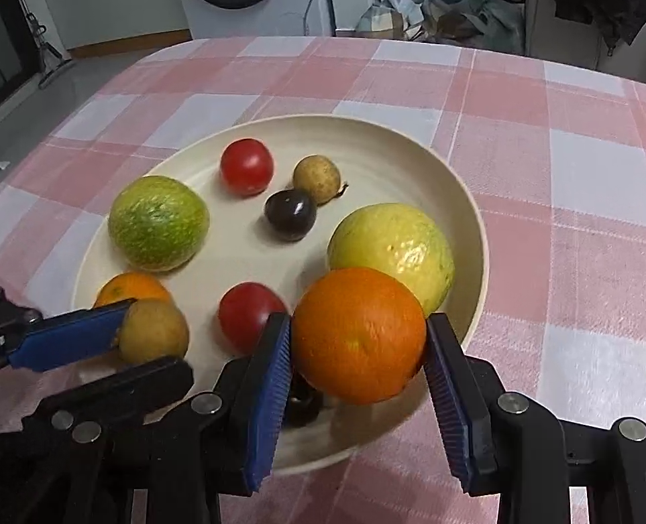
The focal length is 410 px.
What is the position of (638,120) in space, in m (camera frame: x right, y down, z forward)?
(0.235, -0.102, 0.228)

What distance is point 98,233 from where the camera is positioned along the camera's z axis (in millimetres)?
203

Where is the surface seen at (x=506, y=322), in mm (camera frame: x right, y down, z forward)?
(78, 27, 164)

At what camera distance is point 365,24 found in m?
1.12

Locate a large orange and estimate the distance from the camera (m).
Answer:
(357, 333), 0.108 m

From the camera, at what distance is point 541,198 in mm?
202

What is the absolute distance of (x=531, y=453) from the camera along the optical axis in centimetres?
6.3

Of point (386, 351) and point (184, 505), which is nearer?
point (184, 505)

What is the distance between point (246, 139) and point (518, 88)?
0.21m

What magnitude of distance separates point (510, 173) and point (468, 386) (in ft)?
0.56

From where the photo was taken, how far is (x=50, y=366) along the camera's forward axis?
12.9 cm

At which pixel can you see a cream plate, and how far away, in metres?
[406,157], 0.207 metres

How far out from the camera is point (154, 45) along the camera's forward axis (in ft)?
5.51

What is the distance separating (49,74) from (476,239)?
8.617 ft

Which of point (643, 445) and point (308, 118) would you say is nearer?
point (643, 445)

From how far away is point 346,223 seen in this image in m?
0.15

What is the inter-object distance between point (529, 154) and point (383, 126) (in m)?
0.10

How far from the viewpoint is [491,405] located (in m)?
0.08

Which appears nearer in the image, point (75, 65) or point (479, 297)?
point (479, 297)
